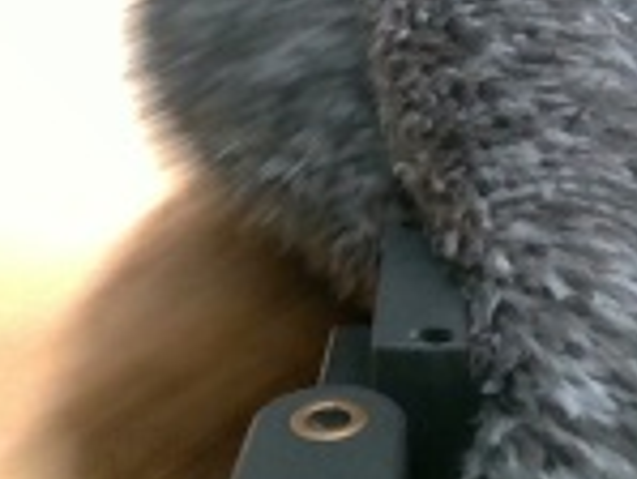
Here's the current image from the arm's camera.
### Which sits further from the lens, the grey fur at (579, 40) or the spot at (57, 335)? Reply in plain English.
The spot at (57, 335) is more distant.

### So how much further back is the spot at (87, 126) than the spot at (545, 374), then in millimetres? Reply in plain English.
Roughly 274 mm.

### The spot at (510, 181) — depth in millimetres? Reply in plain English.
91 mm or so.

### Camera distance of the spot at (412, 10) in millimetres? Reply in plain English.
The camera is 101 mm from the spot at (412, 10).

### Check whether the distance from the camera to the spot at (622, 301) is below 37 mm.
No.

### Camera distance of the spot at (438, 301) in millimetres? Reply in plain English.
90 mm, roughly.

